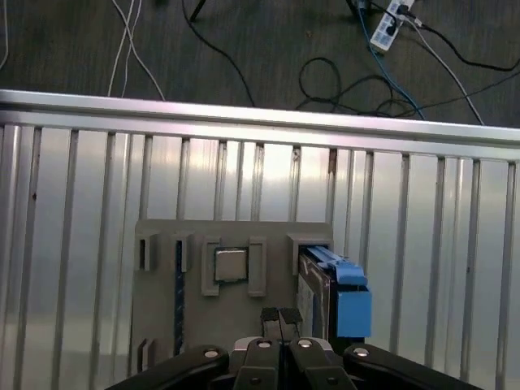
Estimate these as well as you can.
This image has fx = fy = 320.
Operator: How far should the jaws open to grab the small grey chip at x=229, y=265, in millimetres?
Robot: 32 millimetres.
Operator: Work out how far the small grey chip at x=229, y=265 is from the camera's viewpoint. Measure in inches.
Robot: 12.9 inches.
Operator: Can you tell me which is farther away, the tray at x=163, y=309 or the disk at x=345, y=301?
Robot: The tray.
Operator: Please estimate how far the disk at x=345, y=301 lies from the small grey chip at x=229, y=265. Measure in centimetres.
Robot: 16.2 centimetres.
